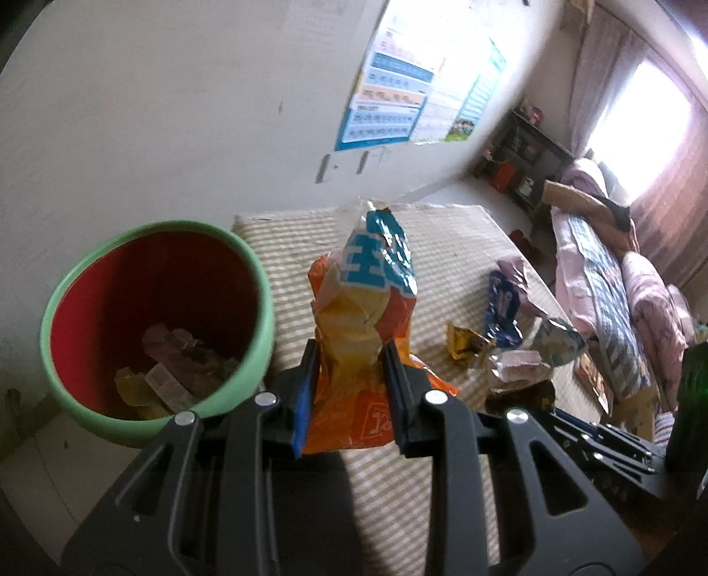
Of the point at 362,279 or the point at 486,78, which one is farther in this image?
the point at 486,78

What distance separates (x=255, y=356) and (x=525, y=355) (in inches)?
11.99

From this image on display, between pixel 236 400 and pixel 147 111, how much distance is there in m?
0.389

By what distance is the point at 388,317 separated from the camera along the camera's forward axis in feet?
0.349

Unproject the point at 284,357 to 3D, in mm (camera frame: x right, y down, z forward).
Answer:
(-61, 71, 233)

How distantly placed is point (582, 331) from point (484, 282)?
31.2 centimetres

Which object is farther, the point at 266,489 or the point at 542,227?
the point at 542,227

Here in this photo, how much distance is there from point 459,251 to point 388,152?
580 mm

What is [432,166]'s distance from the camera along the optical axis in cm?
128.6

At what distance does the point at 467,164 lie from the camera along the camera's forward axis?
1805mm

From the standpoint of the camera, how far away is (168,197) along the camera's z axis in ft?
1.254

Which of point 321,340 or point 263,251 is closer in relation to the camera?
point 321,340

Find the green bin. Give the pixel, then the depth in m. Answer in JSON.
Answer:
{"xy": [247, 385], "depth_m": 0.177}

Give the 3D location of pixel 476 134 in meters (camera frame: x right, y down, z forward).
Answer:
(0.822, -0.952, 1.482)

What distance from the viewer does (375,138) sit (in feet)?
2.454

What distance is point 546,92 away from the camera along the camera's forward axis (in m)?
1.582

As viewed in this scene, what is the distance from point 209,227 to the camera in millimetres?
267

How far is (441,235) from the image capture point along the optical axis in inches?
17.41
